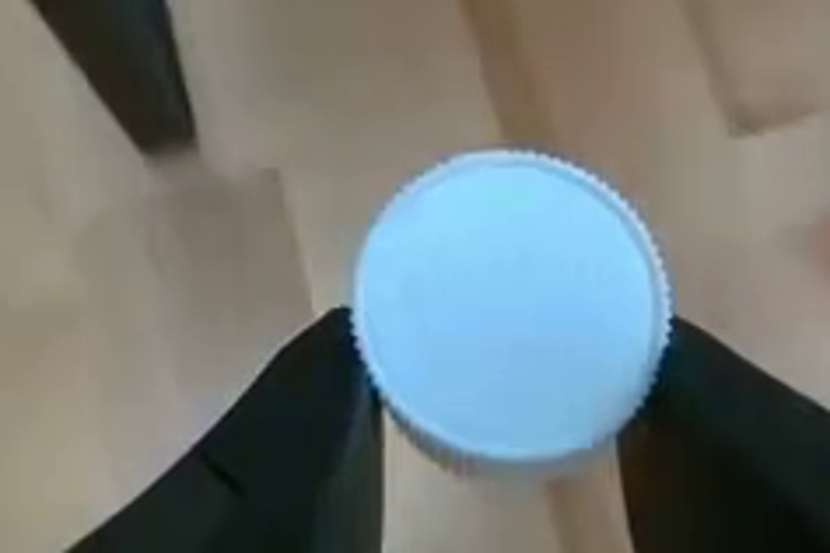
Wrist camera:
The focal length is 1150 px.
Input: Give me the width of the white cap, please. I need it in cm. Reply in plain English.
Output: The estimated width of the white cap is 2.7 centimetres.
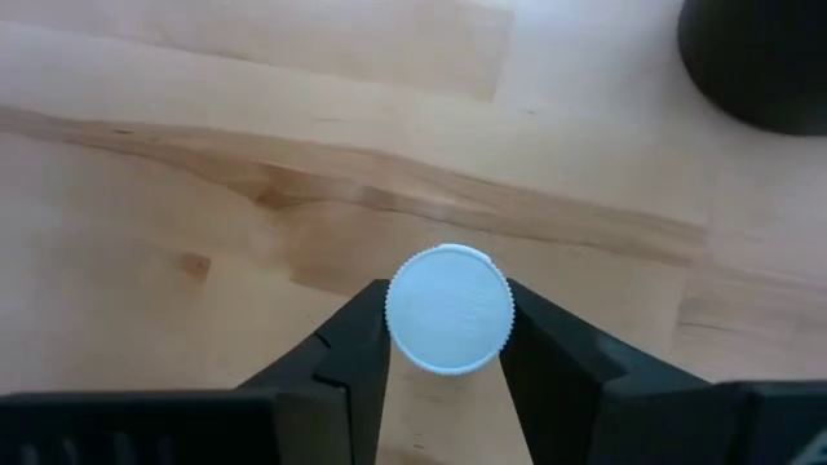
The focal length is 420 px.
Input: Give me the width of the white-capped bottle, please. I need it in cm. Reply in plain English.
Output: The estimated width of the white-capped bottle is 2.7 centimetres.
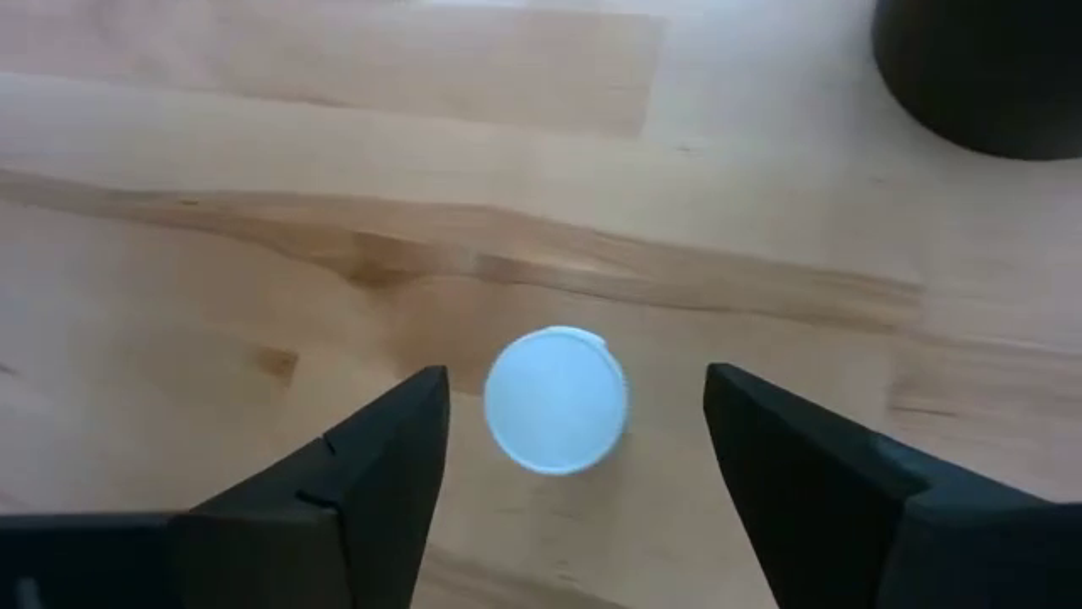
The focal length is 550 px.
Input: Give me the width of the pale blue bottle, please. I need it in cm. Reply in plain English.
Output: The estimated width of the pale blue bottle is 2.7 centimetres.
